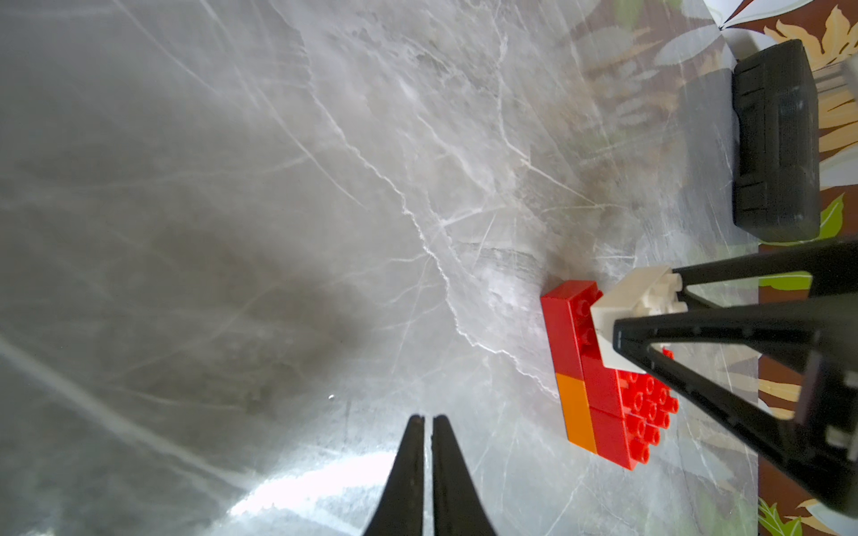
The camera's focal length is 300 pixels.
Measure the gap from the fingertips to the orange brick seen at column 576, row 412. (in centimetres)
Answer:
~13.9 centimetres
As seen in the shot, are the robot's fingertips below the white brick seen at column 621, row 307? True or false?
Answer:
true
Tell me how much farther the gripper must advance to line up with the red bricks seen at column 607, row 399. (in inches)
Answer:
~2.3 inches
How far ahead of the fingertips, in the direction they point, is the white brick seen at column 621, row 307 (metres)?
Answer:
~0.062 metres
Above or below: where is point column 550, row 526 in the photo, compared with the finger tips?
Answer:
below
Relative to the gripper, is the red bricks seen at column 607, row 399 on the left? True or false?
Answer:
false
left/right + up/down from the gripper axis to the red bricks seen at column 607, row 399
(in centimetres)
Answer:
right by 10.3 centimetres / down by 5.3 centimetres
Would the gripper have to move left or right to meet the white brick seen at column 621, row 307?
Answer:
right
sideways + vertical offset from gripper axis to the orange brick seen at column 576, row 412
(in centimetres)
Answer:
right by 9.5 centimetres / down by 7.5 centimetres
